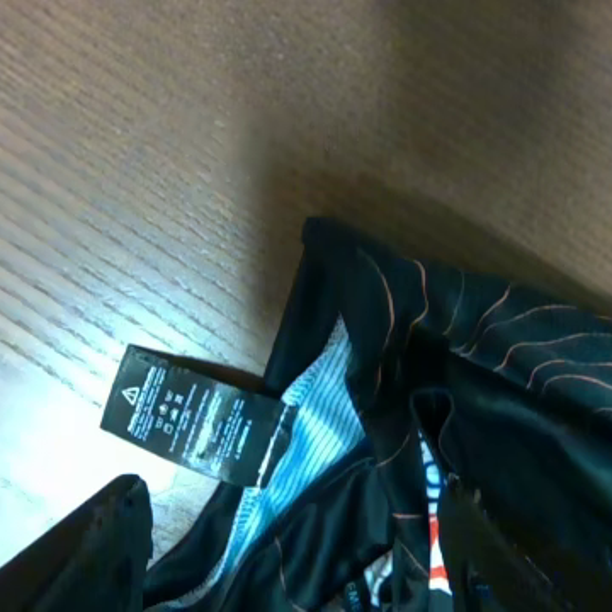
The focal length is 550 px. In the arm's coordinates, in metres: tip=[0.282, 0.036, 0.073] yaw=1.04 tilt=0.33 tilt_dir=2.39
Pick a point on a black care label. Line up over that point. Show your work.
Black care label: pixel (194, 417)
Spot straight below the gripper: (274, 378)
Gap right in the picture: about -0.026 m
Gap up in the picture: about -0.013 m
Picture right, in the arm's axes = (cos(yaw), sin(yaw)) = (cos(1.04), sin(1.04)) = (0.506, 0.862)
Picture up, in the arm's axes = (-sin(yaw), cos(yaw)) = (-0.862, 0.506)
Move = gap right * picture right + gap up * picture up = -0.026 * (0.506, 0.862) + (-0.013) * (-0.862, 0.506) = (-0.002, -0.029) m
Goal = tip + move = (0.282, 0.036) + (-0.002, -0.029) = (0.280, 0.007) m
Distance to move = sqrt((-0.002)^2 + (-0.029)^2) = 0.029 m
Lined up before the move (within 0.02 m)? 0.029 >= 0.02, so no
